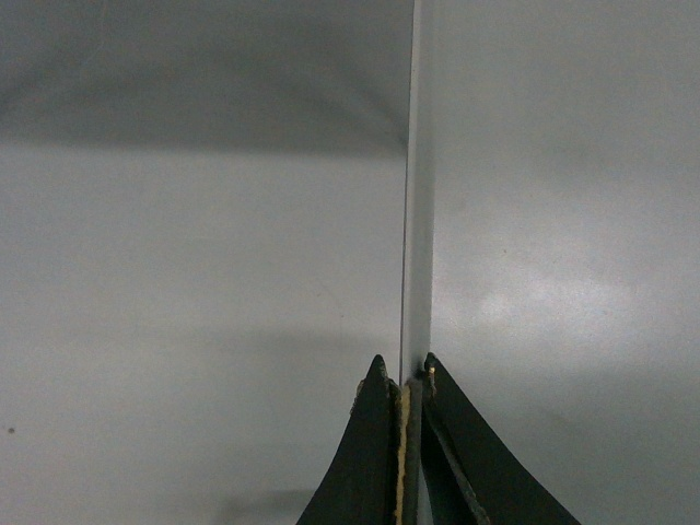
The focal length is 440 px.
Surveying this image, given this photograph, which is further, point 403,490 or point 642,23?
point 642,23

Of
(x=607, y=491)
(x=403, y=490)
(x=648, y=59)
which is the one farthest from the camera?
(x=648, y=59)

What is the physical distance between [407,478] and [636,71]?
12.8 centimetres

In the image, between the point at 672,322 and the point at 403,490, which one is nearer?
the point at 403,490

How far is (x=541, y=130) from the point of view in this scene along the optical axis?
4.78 inches

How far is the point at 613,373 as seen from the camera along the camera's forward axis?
0.347 ft

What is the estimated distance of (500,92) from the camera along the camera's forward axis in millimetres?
125

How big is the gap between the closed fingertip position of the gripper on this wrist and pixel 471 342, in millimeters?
22

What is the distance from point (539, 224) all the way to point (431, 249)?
1.11 inches

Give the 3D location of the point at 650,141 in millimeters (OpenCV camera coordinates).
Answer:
(79, -35, 121)

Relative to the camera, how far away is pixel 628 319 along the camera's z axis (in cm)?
10.9

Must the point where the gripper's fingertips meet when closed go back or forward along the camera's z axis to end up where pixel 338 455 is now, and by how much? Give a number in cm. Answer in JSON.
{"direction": "back", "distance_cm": 3.1}

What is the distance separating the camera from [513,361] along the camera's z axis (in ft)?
0.353

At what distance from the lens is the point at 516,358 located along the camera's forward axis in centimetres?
10.7

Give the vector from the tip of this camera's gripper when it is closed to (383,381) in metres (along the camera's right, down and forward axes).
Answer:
(-0.005, -0.001, -0.015)

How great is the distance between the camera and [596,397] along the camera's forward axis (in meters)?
0.104

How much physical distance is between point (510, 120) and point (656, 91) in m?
0.044

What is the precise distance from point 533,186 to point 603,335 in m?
0.042

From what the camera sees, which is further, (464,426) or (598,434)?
(598,434)

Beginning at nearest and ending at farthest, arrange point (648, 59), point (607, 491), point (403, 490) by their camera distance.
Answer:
point (403, 490) < point (607, 491) < point (648, 59)

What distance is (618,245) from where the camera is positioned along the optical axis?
114mm

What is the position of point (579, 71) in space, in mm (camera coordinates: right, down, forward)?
(62, -57, 126)

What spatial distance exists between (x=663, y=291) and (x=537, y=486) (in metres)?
0.076

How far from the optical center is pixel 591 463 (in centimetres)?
10.2

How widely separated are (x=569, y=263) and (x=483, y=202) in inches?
1.04

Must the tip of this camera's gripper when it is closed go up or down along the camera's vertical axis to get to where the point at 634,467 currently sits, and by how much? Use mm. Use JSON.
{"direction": "down", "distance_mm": 24}

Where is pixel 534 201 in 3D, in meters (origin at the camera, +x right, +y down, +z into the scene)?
(0.045, -0.018, 0.115)
